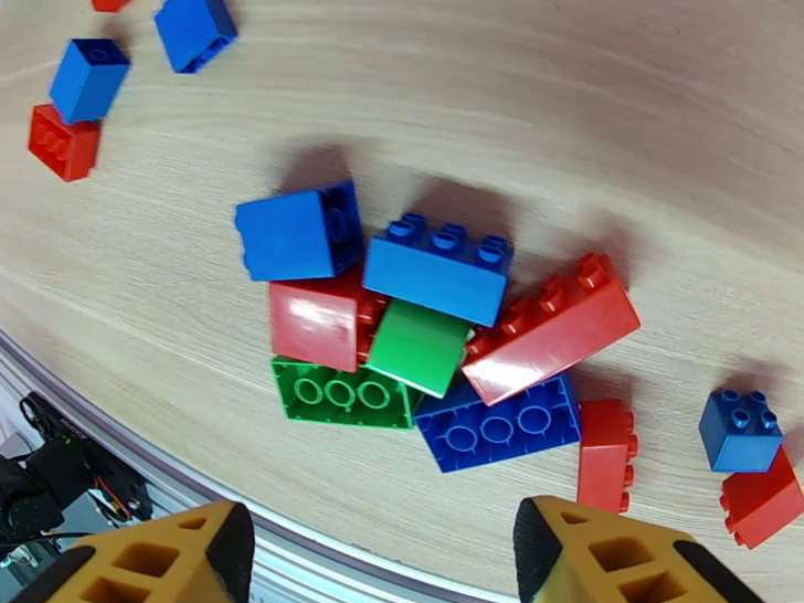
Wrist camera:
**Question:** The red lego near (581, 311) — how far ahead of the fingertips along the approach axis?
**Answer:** Looks like 6.4 cm.

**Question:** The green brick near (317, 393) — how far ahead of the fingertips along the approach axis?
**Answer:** Looks like 10.8 cm.

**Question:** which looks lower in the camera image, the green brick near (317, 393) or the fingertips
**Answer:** In the camera image, the fingertips appear lower than the green brick near (317, 393).

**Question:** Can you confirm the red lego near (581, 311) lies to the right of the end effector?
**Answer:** yes

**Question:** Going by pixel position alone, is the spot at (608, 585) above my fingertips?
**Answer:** No.

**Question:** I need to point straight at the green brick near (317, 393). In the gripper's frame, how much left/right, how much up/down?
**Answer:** Shift 3.0 cm left and 5.1 cm down.

